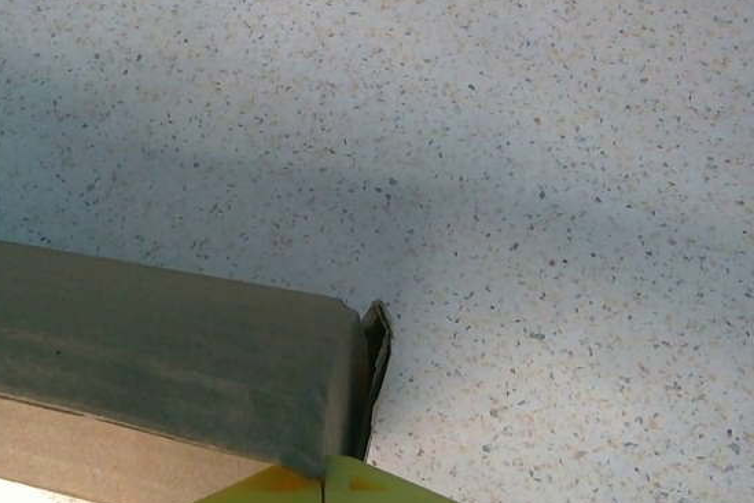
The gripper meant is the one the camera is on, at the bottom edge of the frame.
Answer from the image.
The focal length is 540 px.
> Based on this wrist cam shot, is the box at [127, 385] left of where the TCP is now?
Yes.
